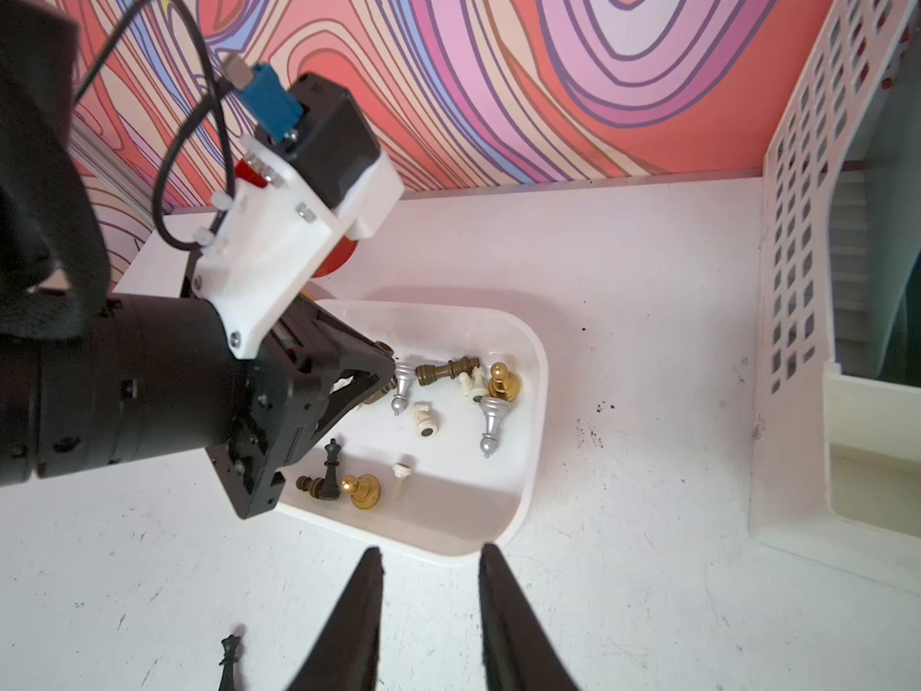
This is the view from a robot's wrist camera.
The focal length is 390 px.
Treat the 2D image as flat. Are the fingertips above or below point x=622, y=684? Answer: above
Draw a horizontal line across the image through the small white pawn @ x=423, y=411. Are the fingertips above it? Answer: no
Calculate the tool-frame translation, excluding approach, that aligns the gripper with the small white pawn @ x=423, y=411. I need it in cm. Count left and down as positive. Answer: (1, 11)
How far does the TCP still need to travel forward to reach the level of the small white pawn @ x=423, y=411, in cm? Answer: 22
